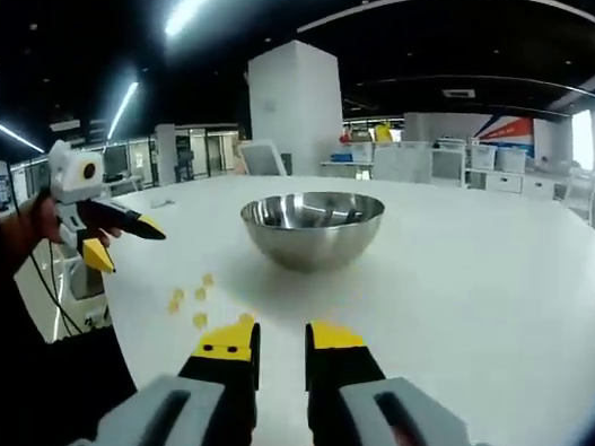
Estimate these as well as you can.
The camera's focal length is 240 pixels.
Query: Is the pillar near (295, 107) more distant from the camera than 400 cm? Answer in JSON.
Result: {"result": false}
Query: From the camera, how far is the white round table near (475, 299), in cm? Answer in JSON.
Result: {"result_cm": 21.6}
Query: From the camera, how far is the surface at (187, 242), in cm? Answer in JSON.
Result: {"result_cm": 46.6}
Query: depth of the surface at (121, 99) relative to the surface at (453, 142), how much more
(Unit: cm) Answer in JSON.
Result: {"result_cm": 183.4}
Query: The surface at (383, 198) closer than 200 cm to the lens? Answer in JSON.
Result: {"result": true}
